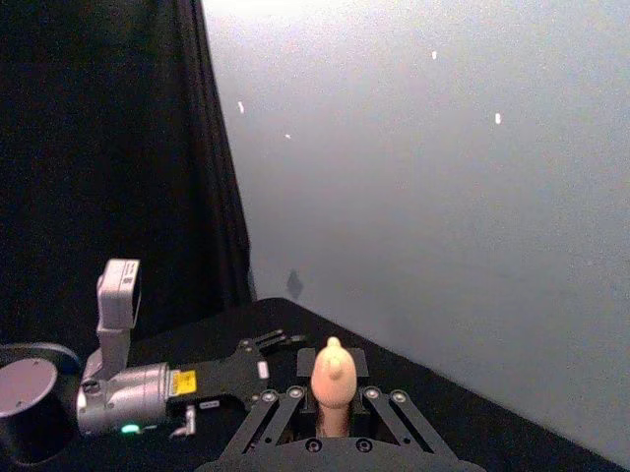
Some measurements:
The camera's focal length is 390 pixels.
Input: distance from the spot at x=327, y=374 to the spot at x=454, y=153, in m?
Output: 0.415
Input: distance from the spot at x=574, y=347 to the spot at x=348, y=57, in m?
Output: 0.484
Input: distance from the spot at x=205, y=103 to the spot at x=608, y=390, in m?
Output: 0.931
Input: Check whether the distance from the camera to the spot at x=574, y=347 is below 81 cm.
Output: yes
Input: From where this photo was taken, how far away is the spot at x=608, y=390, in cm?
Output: 39.6
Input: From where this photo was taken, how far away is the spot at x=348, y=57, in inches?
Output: 23.0
